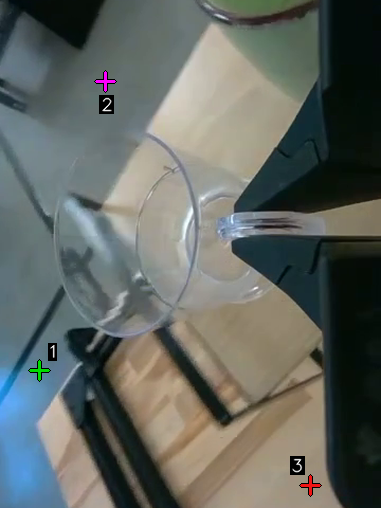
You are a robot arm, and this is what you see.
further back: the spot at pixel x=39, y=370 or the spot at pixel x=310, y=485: spot at pixel x=39, y=370
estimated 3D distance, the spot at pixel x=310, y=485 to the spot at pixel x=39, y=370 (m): 2.14
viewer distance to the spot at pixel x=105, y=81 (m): 2.06
